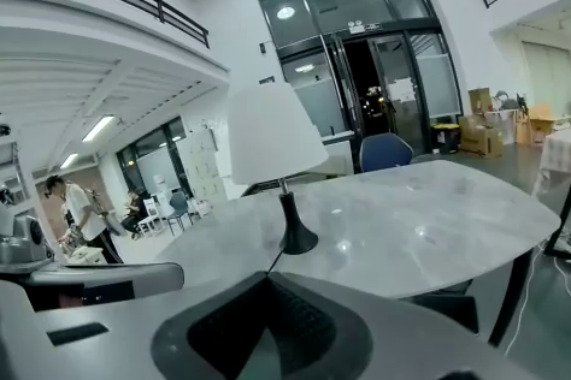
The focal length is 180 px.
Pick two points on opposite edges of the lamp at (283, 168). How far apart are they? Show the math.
Physical size ~ 16.0 cm
Opposite edges: (232, 173), (314, 166)
Size in the image = sqrt((314 - 232)**2 + (173 - 166)**2) = 82 px
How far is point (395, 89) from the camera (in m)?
2.77
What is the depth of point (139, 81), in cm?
243.2
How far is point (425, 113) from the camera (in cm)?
268.3
